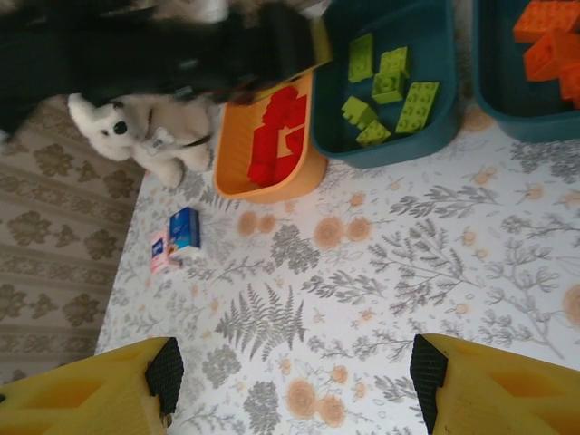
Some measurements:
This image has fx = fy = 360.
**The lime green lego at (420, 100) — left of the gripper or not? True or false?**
false

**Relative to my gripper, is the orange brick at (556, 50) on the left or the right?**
right

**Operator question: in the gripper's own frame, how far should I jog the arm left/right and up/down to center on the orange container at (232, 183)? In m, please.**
0.084 metres to the left, 0.099 metres down

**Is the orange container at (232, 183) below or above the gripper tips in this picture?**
above

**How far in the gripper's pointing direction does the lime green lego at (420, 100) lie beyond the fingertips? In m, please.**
approximately 0.347 metres

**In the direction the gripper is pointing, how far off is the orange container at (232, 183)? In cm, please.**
approximately 41.0 centimetres

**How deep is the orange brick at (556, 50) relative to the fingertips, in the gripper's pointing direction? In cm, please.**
approximately 27.5 centimetres

